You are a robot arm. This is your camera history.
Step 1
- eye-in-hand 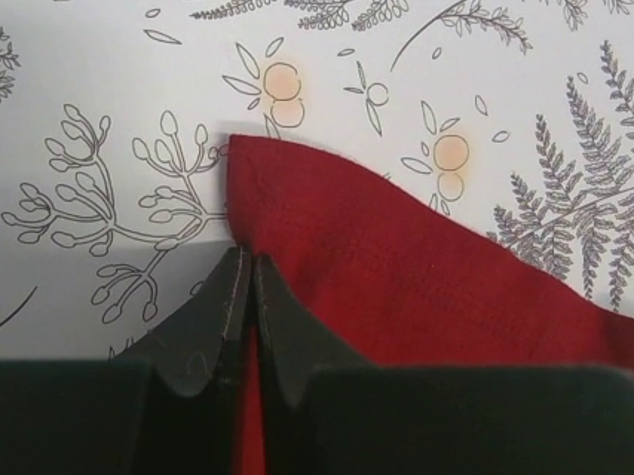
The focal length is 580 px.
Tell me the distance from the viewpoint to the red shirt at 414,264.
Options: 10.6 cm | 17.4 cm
17.4 cm
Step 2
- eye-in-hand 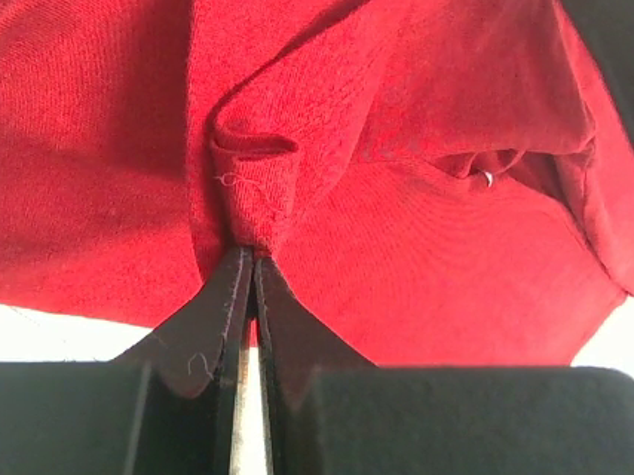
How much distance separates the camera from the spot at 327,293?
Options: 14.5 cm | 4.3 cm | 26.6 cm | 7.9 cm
26.6 cm
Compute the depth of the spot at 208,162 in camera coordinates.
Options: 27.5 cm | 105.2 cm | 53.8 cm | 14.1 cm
14.1 cm
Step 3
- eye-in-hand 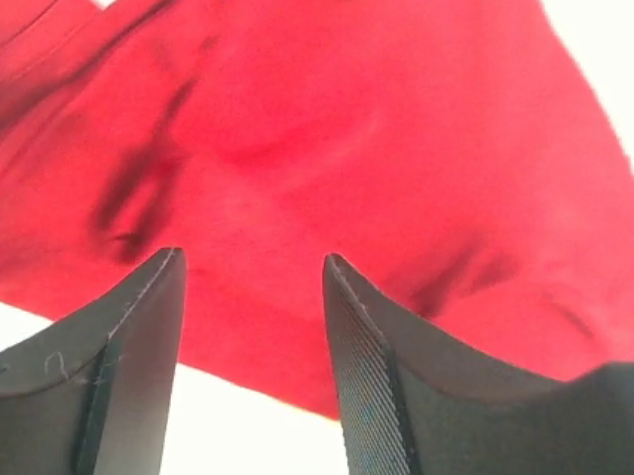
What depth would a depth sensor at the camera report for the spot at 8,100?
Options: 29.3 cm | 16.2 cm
16.2 cm
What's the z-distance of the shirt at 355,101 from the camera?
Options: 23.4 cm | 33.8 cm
23.4 cm
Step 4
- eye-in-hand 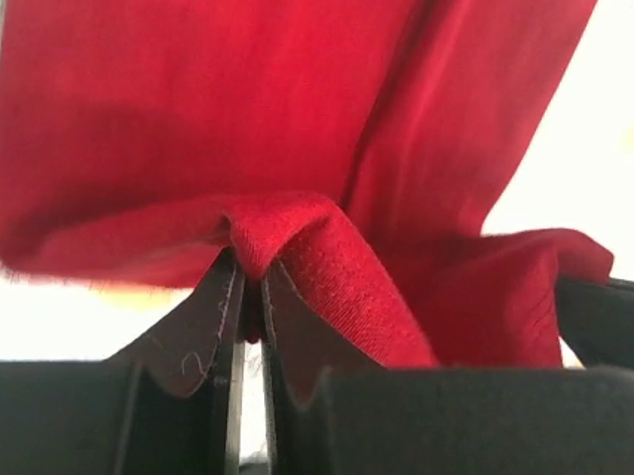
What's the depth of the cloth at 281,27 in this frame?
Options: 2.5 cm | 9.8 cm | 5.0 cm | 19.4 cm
19.4 cm
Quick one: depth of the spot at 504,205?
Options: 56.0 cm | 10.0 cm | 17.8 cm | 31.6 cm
31.6 cm
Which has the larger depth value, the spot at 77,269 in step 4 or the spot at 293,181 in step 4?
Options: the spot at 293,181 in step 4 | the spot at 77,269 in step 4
the spot at 293,181 in step 4
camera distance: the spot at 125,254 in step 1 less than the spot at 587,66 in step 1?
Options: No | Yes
Yes
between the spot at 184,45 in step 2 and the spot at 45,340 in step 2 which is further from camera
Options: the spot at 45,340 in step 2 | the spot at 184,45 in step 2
the spot at 45,340 in step 2
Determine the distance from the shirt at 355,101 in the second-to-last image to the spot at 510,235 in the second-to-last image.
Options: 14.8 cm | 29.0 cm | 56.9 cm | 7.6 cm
14.8 cm
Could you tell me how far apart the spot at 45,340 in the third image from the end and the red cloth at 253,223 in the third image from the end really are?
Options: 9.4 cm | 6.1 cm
9.4 cm
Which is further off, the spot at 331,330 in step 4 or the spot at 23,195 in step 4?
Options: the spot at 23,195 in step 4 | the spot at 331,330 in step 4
the spot at 23,195 in step 4
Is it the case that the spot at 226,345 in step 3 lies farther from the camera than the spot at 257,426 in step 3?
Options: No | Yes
No
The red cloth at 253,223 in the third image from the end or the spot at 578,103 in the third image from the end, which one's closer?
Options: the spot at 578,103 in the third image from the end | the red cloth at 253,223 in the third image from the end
the red cloth at 253,223 in the third image from the end
